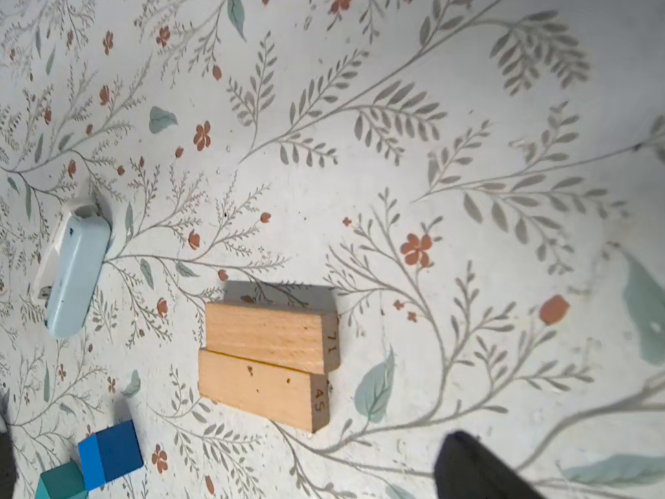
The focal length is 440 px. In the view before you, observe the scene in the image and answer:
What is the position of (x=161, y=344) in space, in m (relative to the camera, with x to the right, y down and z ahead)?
(-0.115, 0.060, 0.279)

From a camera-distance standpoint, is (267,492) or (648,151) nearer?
(648,151)

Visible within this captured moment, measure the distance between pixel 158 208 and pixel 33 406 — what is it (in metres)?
0.267

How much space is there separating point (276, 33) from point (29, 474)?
1.470 feet

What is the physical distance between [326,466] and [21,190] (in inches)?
15.74

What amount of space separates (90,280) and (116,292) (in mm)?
29

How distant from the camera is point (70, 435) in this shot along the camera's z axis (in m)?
0.348

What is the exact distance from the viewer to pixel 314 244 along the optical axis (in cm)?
21.6

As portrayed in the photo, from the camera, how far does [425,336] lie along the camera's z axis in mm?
192

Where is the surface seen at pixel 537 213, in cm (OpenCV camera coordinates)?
(6.7, -1.3, 17.1)

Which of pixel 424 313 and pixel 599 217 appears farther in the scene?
pixel 424 313

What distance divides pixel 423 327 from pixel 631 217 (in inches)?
2.94

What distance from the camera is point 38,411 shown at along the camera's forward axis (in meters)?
0.381

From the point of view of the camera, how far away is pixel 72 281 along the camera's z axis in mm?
300

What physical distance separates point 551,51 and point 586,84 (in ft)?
0.050

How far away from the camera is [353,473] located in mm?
211

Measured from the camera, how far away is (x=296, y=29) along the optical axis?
216 millimetres

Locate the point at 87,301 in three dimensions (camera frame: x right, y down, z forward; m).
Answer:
(-0.197, 0.040, 0.320)

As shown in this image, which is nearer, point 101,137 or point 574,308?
point 574,308

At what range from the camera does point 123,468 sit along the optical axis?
27.9 centimetres

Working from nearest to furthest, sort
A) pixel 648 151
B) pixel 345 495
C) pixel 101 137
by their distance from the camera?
pixel 648 151
pixel 345 495
pixel 101 137

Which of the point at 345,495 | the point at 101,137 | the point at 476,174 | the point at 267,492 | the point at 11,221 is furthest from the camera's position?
the point at 11,221

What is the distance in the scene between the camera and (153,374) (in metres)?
0.285
